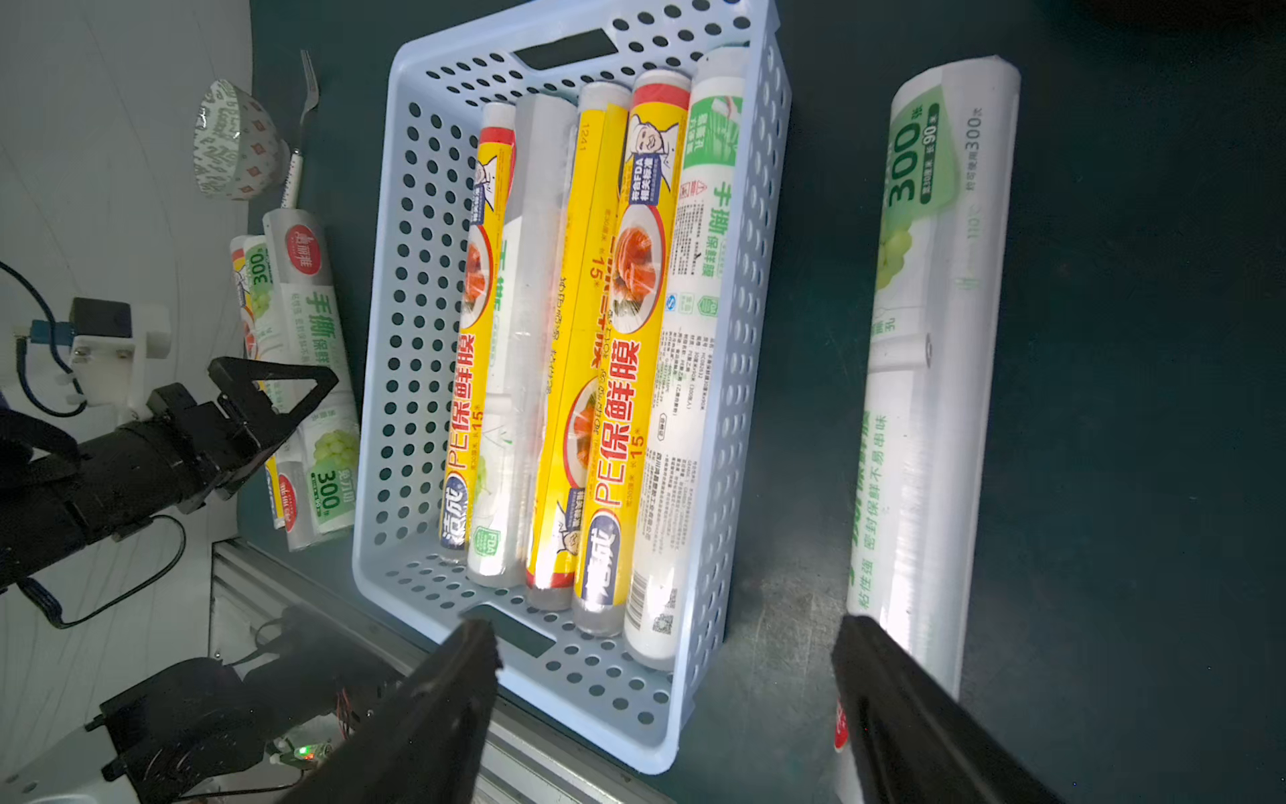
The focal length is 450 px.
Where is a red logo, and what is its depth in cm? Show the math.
Position in the image: (301, 241)
Edge pixels: (298, 224), (308, 275)
Size in the image = sqrt((308 - 298)^2 + (275 - 224)^2) = 52 px
True size: about 4.9 cm
Depth = focal length * true size / size in the image = 450 * 4.9 / 52 = 42.4 cm
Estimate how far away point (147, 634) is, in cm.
55.9
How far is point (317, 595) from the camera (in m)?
0.49
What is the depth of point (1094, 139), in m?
0.20
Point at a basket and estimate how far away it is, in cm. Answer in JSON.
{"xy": [623, 705], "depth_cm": 22.8}
